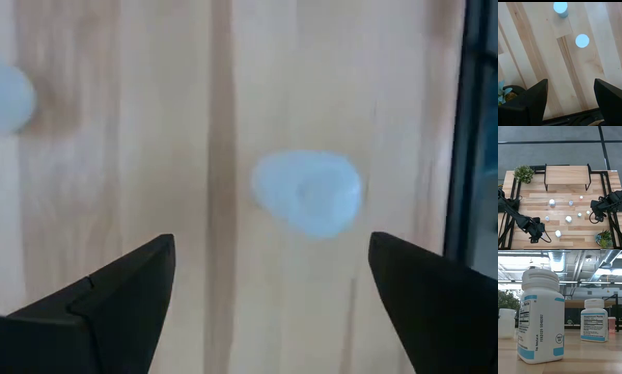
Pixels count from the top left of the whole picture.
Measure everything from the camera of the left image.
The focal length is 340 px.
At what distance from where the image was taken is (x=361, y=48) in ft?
0.606

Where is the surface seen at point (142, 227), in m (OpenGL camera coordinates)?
(-0.055, -0.021, -0.172)

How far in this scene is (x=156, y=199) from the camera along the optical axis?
0.566ft

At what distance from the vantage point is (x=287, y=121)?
181mm

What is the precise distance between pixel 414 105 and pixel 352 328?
0.136 metres

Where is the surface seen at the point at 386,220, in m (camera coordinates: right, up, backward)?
(0.081, -0.019, -0.198)

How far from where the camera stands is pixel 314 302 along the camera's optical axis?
196 millimetres

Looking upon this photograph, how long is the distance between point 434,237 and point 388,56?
0.110 m

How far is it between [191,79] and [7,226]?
115 mm

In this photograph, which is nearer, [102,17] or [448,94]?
[102,17]

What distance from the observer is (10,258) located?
162 mm

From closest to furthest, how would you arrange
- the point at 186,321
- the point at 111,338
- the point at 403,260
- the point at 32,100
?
the point at 111,338 < the point at 403,260 < the point at 32,100 < the point at 186,321

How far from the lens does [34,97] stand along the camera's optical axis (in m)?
0.156

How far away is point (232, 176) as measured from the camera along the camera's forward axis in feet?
0.586

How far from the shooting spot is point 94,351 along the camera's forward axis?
5.9 cm

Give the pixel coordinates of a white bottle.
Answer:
(306, 192)

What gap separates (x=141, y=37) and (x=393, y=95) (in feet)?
0.455
